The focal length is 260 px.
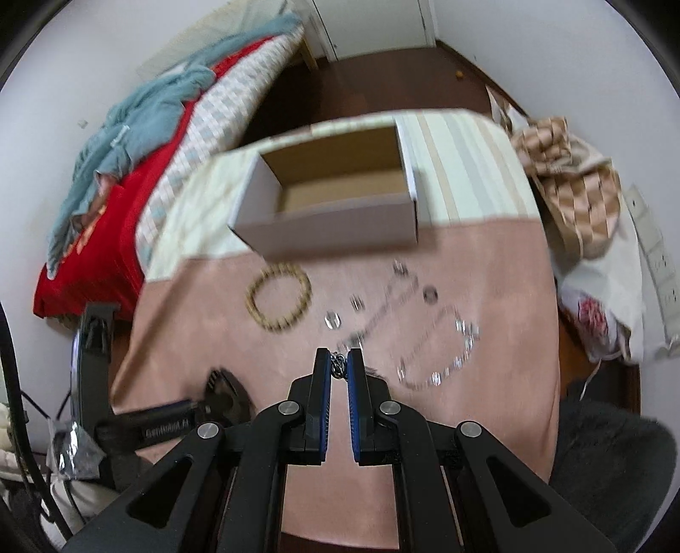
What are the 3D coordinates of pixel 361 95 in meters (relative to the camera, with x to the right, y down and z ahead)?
(0.126, -1.091, 1.180)

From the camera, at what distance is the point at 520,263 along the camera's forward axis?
0.21m

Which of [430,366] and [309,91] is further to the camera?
[309,91]

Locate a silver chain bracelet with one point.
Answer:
(338, 366)

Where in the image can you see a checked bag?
(570,179)

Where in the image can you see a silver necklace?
[437,348]

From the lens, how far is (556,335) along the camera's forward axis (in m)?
0.18

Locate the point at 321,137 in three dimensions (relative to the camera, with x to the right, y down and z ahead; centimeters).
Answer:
(-1.9, -17.4, 26.5)

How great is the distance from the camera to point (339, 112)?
1146 millimetres

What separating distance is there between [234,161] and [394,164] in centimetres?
30.1

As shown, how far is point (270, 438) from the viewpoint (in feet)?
0.20

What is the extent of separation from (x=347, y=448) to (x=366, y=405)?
0.16 m

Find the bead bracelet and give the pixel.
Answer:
(279,302)

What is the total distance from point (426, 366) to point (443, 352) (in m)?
0.02

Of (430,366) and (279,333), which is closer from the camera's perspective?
(430,366)

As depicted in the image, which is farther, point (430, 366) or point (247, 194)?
point (247, 194)

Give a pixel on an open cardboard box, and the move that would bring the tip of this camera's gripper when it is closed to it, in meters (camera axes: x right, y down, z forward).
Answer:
[335, 191], offset (-0.005, -0.157, 0.181)

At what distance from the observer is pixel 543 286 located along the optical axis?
0.654ft

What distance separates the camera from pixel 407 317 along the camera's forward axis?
0.756 feet

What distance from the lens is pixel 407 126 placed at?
0.33 m

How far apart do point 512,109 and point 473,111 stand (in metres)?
0.45

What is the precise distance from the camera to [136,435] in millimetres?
107

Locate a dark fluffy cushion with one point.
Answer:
[607,459]
